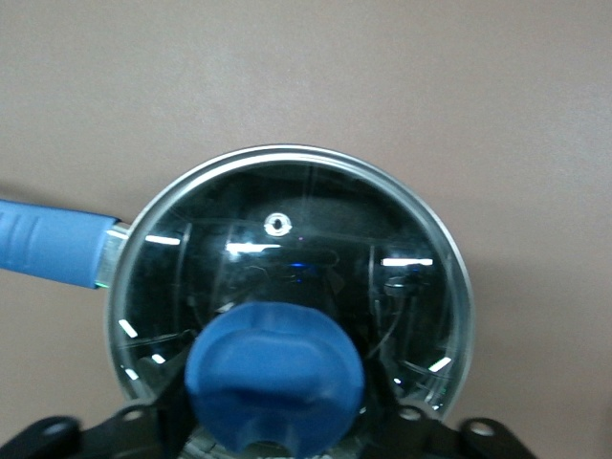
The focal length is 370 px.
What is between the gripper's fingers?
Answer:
The knob of a pan lid
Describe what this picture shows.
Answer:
A robot gripper's black fingers are on either side of the blue knob on a glass lid, which covers a pan with a blue handle on a plain brownish surface.
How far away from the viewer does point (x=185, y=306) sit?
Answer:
18.0 centimeters, roughly.
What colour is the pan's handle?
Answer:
Blue
